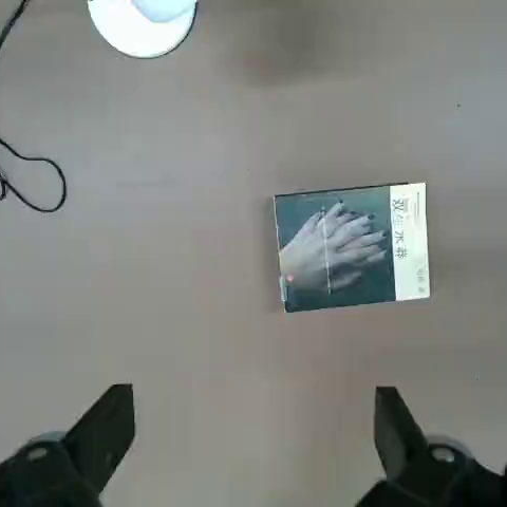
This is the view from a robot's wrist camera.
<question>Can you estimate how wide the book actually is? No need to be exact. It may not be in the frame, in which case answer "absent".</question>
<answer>about 21 centimetres</answer>
